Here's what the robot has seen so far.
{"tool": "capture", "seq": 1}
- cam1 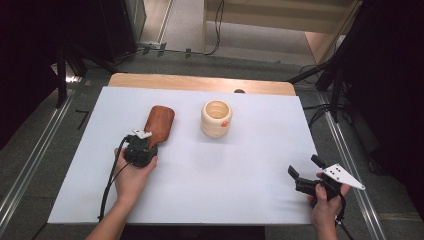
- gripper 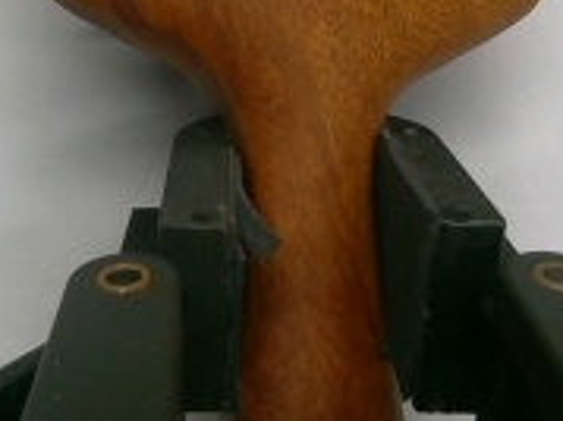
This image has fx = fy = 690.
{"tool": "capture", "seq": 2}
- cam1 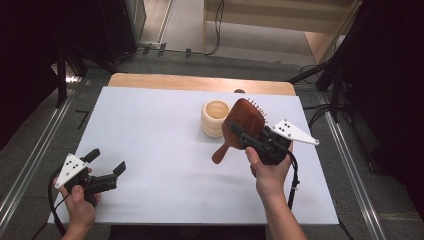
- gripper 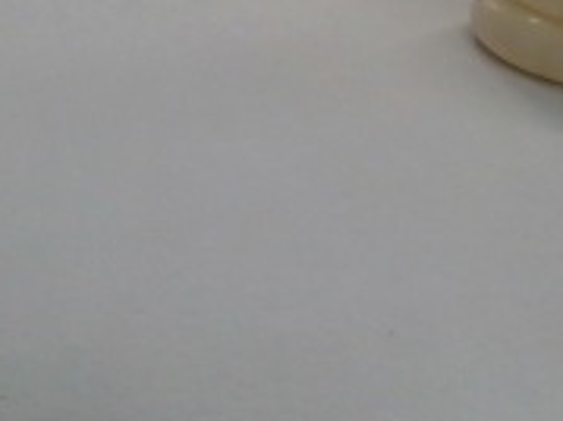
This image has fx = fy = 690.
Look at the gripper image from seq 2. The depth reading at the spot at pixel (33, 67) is 11.6 inches.
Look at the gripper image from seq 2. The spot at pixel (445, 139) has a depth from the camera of 11.9 inches.
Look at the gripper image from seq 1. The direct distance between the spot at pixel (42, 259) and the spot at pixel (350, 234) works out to 2.1 inches.
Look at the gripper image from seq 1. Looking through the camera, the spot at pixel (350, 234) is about 3.5 inches away.
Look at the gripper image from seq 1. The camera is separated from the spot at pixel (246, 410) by 3.3 inches.
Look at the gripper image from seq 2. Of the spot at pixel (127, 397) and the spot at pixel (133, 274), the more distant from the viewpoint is the spot at pixel (133, 274).
